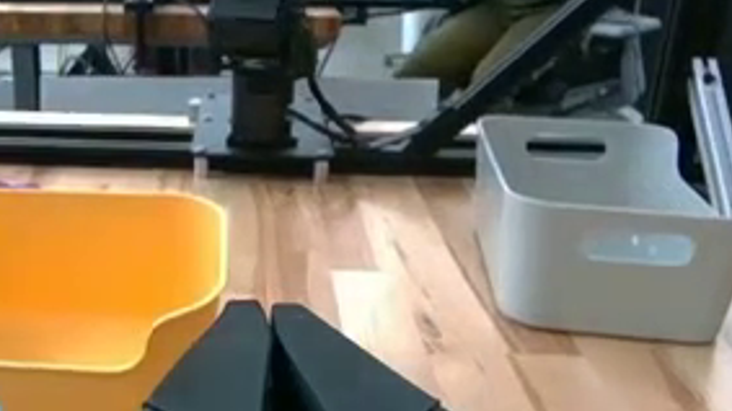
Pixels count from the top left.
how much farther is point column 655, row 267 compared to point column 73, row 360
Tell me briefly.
Something like 3.1 inches.
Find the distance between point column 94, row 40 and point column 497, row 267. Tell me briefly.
My estimate is 53.9 inches.
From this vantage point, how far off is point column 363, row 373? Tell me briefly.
About 3.3 inches from the camera.
